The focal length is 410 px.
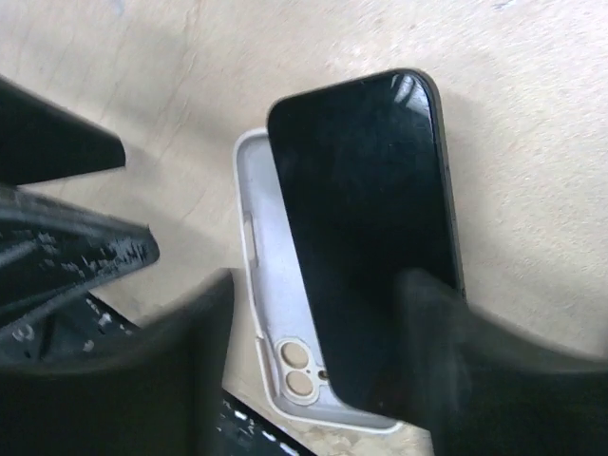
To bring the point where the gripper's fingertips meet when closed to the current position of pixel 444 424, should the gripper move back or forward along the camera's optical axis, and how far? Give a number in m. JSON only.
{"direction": "back", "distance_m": 0.062}

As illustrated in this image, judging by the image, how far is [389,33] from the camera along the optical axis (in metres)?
0.166

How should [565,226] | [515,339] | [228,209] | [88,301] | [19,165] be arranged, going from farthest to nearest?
[88,301] → [228,209] → [19,165] → [565,226] → [515,339]

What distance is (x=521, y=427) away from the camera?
5.6cm

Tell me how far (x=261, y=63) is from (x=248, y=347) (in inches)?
5.90

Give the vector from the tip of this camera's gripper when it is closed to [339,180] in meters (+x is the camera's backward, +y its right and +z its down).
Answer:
(-0.010, 0.007, -0.036)

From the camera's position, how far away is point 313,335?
213mm

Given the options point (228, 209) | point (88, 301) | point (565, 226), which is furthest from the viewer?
point (88, 301)

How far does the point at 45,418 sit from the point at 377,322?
0.138m

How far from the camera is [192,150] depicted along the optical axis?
21.9 cm

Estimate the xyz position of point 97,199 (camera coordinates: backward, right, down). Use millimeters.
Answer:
(-257, -125, -17)

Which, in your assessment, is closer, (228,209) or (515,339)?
(515,339)

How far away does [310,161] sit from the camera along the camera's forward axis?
164 millimetres

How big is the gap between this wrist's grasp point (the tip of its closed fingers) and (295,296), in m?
0.066

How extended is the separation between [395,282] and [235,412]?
0.146 metres

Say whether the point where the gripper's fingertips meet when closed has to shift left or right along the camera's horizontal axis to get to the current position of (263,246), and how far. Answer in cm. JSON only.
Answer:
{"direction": "left", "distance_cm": 2.7}

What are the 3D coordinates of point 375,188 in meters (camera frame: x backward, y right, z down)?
(-0.153, 0.027, -0.015)

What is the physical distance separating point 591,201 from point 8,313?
0.657ft

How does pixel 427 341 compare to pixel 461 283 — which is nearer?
pixel 427 341

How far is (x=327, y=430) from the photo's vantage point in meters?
0.225

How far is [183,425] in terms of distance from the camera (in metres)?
0.082

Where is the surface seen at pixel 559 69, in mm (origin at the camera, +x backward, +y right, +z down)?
(-144, 92, -57)

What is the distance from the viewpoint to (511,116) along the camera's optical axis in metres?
0.154

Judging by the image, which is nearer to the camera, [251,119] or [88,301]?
[251,119]

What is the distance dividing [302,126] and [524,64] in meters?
0.086

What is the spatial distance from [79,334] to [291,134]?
226 millimetres

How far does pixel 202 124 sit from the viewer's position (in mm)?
213
